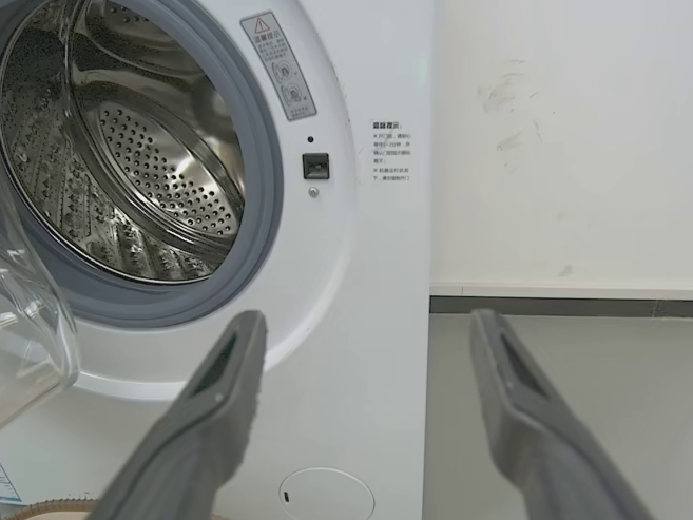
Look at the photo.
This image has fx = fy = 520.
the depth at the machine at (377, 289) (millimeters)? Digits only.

476

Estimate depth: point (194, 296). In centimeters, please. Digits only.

52.9

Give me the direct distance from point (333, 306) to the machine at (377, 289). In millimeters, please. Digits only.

45

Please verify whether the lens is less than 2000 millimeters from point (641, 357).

yes

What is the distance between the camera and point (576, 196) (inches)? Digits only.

40.1

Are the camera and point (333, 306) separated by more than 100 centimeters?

no

